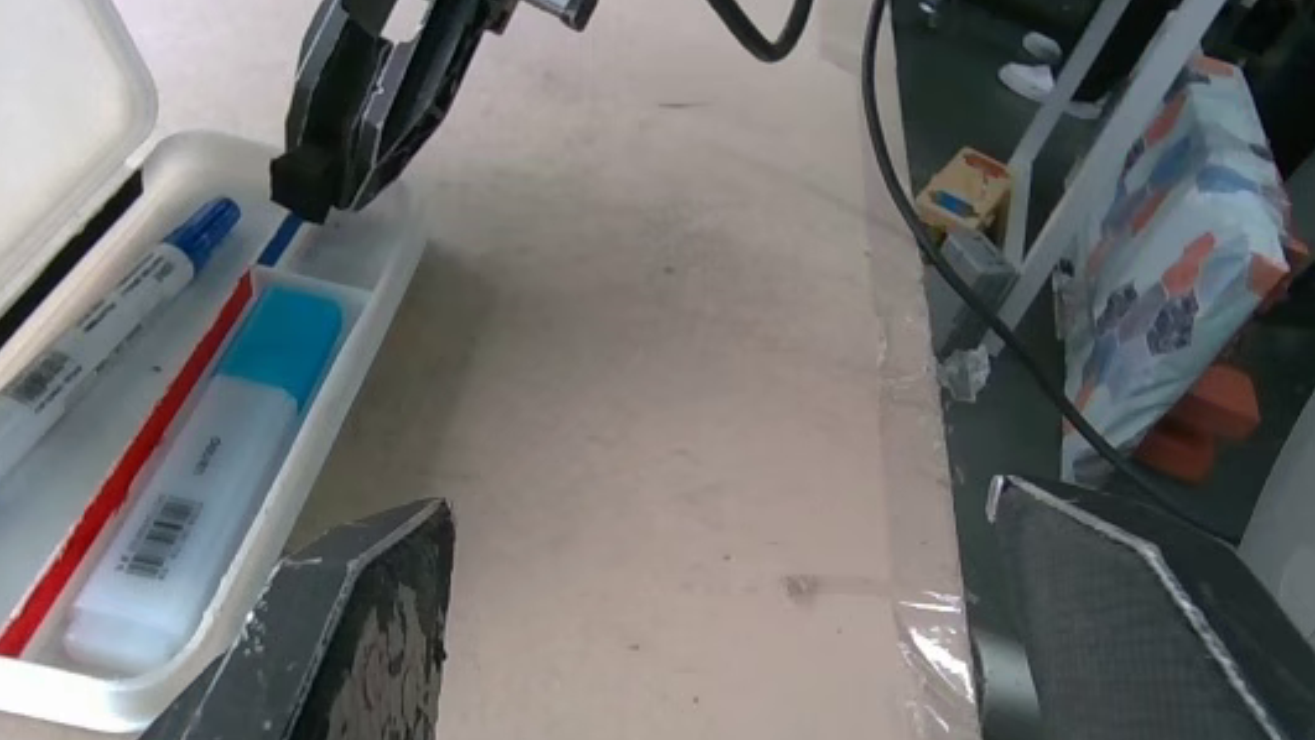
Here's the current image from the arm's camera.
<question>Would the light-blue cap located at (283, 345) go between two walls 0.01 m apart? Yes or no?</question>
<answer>no</answer>
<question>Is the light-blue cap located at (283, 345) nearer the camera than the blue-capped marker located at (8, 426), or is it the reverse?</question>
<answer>the blue-capped marker</answer>
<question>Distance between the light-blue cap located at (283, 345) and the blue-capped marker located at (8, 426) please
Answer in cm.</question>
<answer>6.8 cm</answer>
